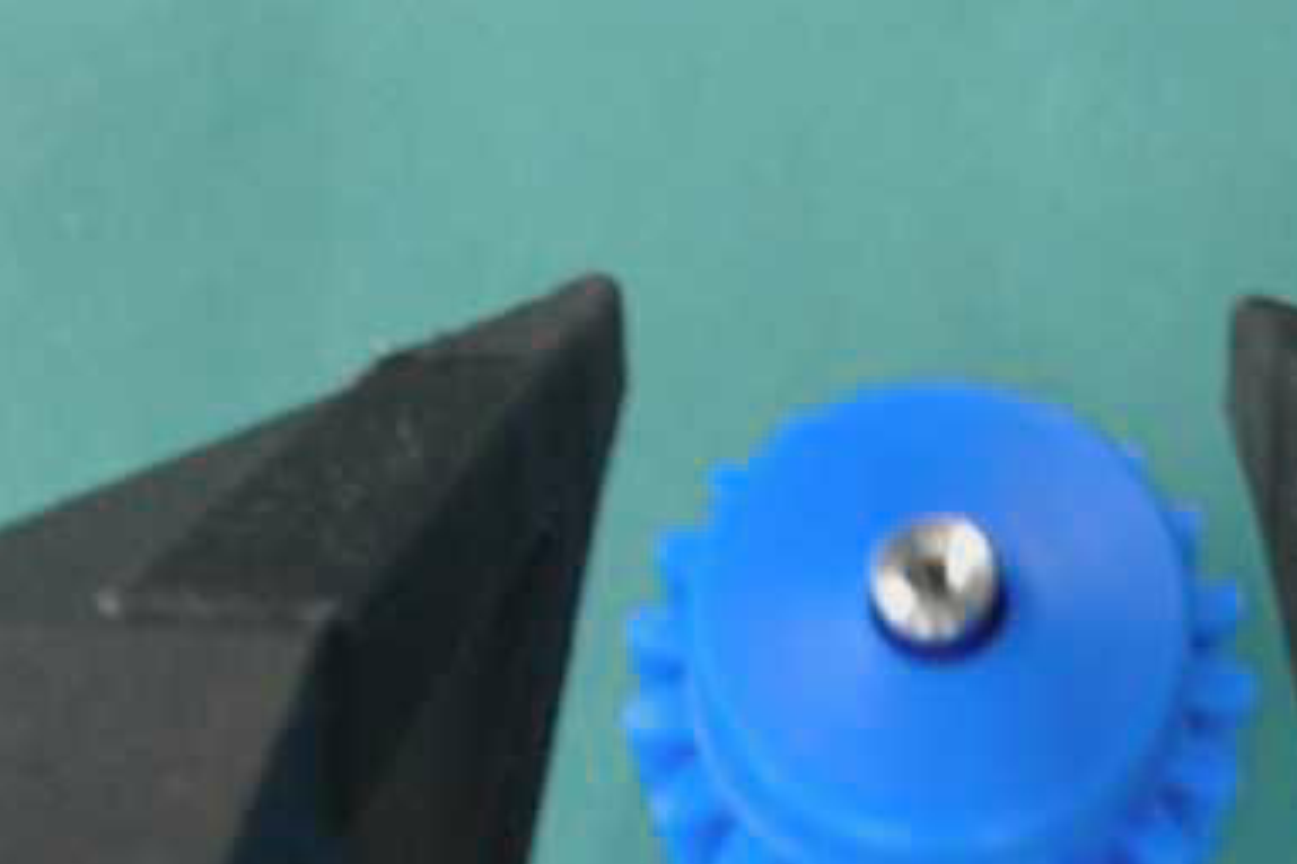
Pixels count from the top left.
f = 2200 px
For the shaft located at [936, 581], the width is 1.2 centimeters.
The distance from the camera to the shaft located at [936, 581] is 21.0 centimeters.
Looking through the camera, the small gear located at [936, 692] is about 20.8 centimeters away.
